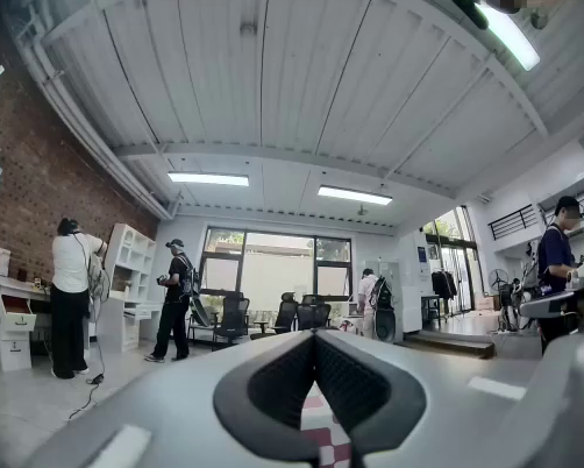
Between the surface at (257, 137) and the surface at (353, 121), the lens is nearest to the surface at (353, 121).
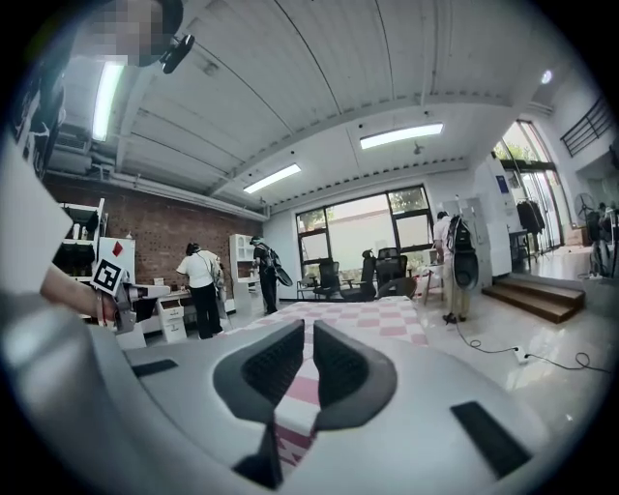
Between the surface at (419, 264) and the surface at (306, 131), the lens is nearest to the surface at (306, 131).
